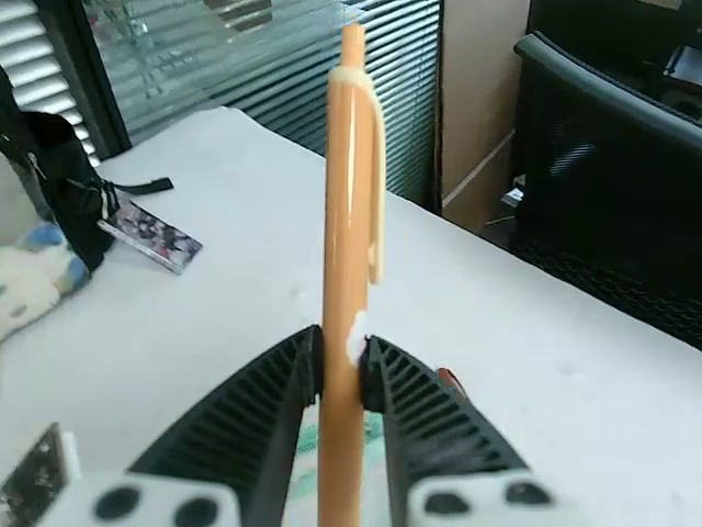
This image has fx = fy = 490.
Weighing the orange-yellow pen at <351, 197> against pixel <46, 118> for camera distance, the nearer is the orange-yellow pen at <351, 197>.
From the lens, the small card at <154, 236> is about fifty-nine centimetres away.
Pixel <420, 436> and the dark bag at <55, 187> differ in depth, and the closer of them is pixel <420, 436>.
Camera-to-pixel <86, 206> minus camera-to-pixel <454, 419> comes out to forty-five centimetres.
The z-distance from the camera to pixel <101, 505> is seven centimetres.
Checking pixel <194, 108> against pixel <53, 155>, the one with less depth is pixel <53, 155>.
